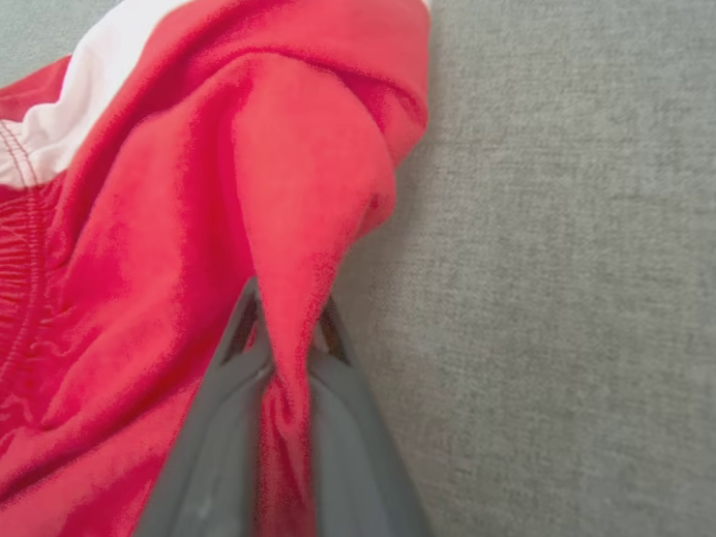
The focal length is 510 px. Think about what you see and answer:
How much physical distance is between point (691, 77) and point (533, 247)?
4.9 cm

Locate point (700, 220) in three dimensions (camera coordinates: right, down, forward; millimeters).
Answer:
(61, -9, 95)

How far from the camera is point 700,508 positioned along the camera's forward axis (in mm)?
82

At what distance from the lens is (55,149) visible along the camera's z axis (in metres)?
0.124

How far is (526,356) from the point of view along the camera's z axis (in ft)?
0.309

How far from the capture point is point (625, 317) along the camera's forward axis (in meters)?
0.093

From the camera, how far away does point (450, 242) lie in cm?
10.4

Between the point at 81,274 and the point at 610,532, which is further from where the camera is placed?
the point at 81,274

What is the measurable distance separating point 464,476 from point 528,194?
54 millimetres

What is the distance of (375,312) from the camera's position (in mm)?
104

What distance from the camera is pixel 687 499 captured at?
8.2 centimetres

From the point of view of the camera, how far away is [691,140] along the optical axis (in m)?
0.101

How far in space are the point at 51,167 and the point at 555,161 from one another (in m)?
0.119

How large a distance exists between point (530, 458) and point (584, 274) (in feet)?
0.110

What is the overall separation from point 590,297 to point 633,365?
0.013 metres

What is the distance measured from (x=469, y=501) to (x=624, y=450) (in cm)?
2.6

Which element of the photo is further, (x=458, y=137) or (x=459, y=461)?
(x=458, y=137)

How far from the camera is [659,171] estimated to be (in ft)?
0.329

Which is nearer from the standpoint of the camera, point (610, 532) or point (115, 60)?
point (610, 532)

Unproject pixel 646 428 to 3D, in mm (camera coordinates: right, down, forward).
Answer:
(45, 25, 86)

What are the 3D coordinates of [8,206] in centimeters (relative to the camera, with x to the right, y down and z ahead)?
(-8.5, -1.5, 11.5)
